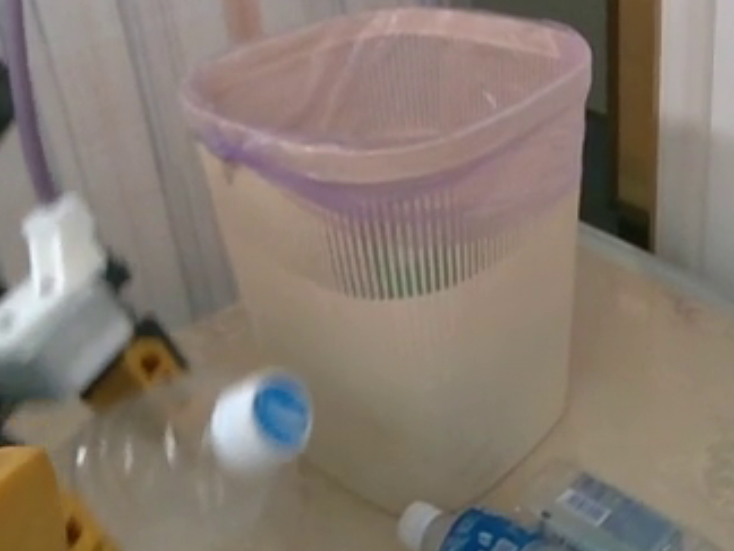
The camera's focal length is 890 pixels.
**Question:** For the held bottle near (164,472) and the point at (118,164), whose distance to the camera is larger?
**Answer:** The point at (118,164)

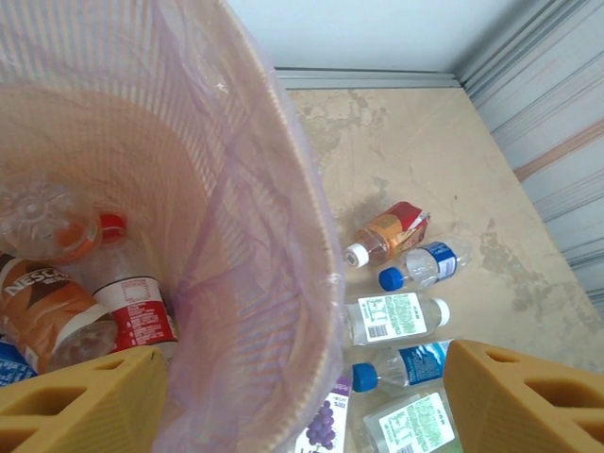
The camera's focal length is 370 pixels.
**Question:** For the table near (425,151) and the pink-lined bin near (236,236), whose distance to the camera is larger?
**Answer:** The table

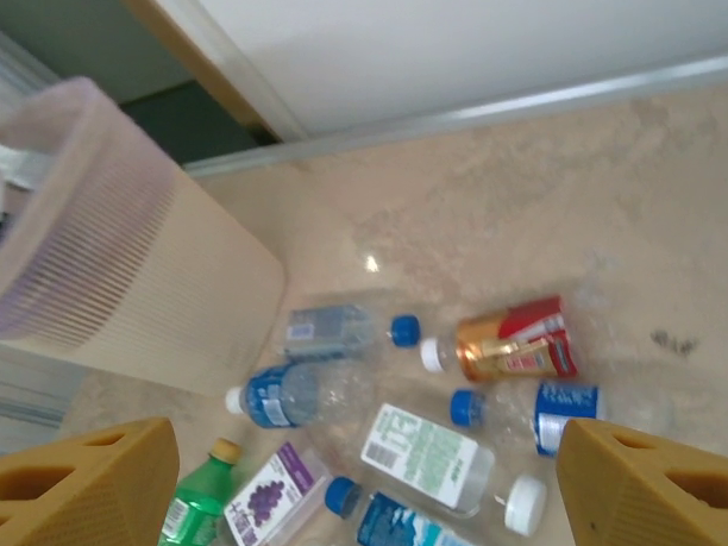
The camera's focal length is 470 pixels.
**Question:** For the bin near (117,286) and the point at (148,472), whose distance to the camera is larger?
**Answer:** The bin near (117,286)

